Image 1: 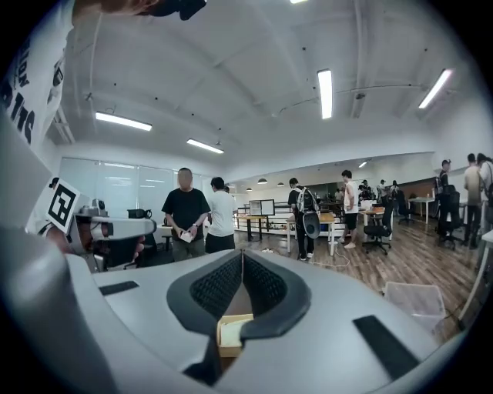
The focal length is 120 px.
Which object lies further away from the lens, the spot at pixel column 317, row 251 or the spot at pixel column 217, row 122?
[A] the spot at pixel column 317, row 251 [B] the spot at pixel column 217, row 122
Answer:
[B]
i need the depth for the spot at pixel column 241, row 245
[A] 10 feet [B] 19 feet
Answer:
[A]
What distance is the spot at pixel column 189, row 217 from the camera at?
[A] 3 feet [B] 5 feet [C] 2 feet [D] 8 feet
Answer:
[B]
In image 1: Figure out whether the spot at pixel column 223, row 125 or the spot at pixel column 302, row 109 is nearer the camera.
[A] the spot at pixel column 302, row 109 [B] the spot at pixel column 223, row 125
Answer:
[A]
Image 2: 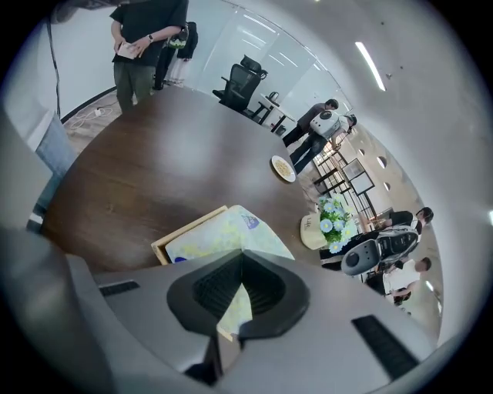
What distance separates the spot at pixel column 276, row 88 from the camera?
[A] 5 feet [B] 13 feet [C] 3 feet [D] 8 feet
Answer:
[D]
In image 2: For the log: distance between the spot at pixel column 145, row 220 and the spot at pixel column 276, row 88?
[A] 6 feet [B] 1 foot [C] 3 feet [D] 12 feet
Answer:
[D]
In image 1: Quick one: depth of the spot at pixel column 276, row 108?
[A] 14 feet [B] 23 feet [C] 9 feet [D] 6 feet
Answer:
[C]
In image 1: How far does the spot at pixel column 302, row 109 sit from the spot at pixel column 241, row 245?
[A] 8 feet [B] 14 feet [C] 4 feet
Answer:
[B]
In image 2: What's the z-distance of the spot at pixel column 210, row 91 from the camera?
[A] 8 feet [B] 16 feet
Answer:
[A]
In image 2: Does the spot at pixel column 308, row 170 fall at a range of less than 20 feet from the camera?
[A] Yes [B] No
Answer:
[A]
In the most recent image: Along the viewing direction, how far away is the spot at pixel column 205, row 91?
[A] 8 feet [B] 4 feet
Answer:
[A]
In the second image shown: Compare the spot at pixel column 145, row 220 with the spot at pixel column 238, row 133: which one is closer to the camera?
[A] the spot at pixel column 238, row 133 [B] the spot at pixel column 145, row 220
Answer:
[B]
